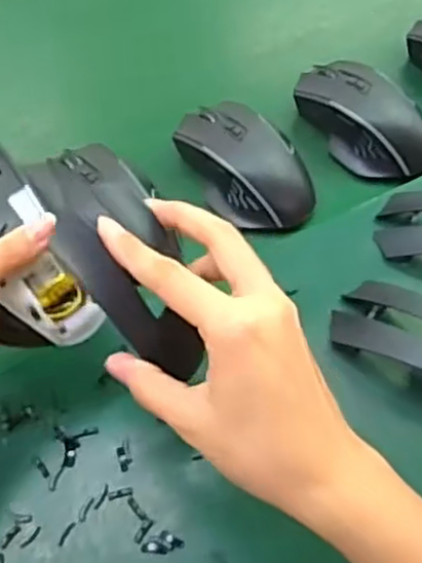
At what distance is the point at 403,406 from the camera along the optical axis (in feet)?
1.43

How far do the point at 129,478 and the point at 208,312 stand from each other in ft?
0.48

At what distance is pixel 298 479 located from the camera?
1.026 feet

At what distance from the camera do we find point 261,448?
0.31 m

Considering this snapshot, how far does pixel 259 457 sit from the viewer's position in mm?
312

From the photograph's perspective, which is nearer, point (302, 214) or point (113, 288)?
point (113, 288)

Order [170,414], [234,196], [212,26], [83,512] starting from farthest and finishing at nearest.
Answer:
[212,26], [234,196], [83,512], [170,414]

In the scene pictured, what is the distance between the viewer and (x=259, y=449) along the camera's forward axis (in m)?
0.31

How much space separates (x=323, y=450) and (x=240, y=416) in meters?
0.04

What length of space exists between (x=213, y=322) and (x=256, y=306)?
1.9cm

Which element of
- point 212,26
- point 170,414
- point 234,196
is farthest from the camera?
point 212,26

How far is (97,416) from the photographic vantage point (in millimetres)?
436

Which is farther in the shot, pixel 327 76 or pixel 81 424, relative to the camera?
pixel 327 76

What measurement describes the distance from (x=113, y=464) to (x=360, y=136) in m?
0.28

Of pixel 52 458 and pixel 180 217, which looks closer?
pixel 180 217

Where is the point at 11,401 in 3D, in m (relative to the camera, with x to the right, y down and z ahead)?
(-0.116, 0.070, 0.439)

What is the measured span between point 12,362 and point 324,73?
0.31 m

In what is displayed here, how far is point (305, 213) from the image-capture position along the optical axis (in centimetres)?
50.6

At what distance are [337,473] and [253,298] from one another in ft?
0.27

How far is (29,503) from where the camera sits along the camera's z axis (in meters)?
0.41

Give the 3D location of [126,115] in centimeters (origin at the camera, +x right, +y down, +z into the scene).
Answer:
(-10.3, -20.3, 89.3)

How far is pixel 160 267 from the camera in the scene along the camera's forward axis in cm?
32.8

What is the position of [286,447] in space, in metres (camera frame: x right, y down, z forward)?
(0.032, 0.070, 0.312)
